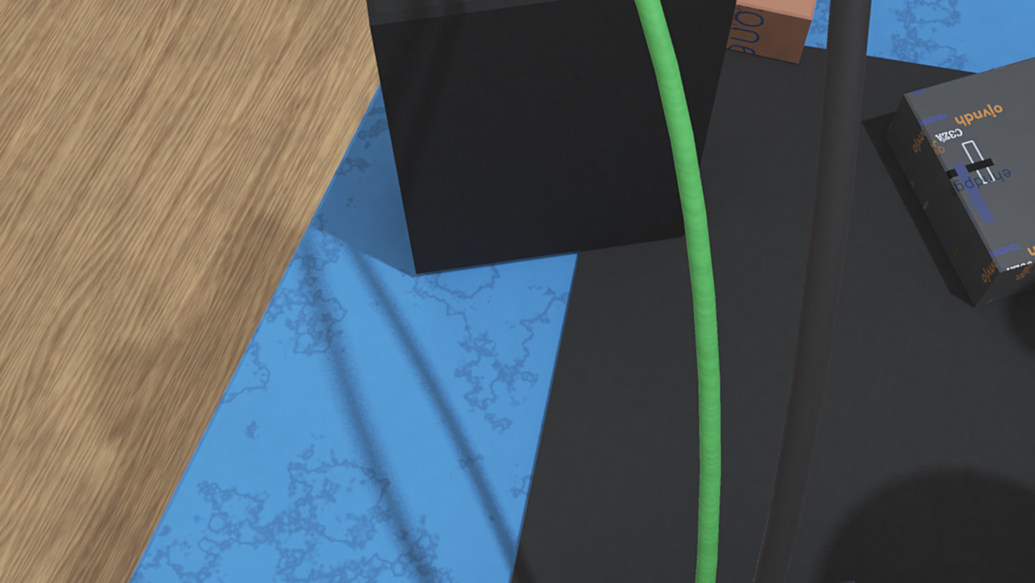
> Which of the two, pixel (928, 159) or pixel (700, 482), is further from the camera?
Pixel (928, 159)
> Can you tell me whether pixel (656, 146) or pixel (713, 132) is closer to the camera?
Pixel (656, 146)
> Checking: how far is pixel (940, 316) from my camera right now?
451 millimeters
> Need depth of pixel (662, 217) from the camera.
449 millimeters
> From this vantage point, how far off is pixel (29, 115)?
1435 millimeters
